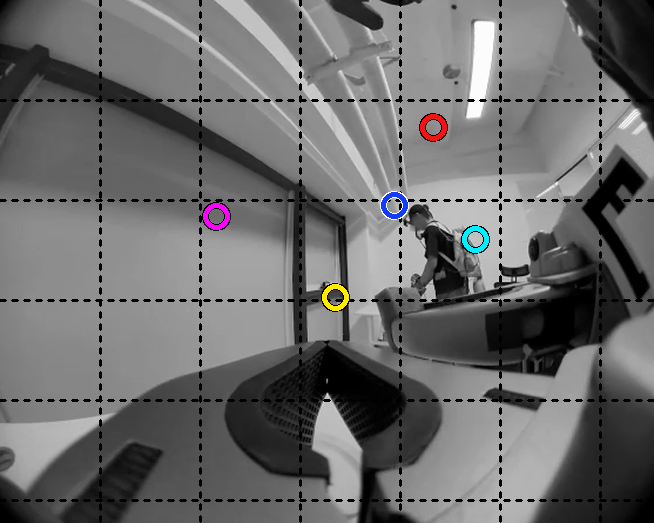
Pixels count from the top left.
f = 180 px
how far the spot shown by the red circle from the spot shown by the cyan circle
1.83 metres
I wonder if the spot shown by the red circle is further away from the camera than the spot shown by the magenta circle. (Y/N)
Y
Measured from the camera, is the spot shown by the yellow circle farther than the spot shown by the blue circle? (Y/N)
N
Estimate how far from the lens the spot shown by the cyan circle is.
2.17 metres
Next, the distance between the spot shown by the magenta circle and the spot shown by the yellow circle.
1.44 metres
